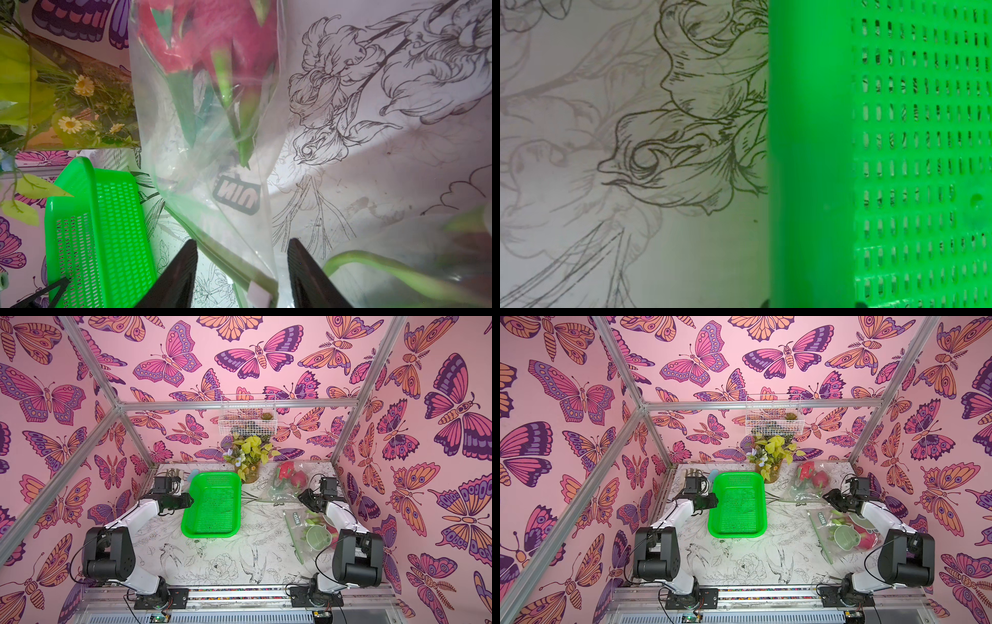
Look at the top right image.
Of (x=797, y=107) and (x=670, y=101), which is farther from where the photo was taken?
(x=670, y=101)

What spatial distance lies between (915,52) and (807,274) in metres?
0.137

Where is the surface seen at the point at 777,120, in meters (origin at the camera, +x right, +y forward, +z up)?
(0.006, 0.071, 0.006)

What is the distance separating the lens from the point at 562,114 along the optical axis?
16.7 centimetres

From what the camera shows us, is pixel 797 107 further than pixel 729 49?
No

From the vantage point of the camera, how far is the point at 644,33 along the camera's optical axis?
16.8 centimetres

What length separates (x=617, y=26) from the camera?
0.546 ft

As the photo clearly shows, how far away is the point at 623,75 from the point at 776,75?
0.111 metres

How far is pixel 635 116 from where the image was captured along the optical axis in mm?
170

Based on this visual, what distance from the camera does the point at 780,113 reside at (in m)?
0.071

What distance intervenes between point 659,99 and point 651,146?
0.058 ft

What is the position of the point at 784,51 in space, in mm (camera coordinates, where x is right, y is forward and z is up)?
(7, 69, 17)

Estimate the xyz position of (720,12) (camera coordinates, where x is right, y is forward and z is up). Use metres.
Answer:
(-0.010, 0.172, 0.057)

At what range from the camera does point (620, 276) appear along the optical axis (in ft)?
0.571

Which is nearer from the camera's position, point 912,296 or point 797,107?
point 797,107

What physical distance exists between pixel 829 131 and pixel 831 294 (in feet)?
0.085

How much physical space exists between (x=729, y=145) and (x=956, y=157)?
103mm

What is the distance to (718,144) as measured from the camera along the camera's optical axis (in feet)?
0.578

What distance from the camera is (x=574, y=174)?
0.554 feet

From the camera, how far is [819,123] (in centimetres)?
6.7

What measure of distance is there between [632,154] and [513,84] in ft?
0.153
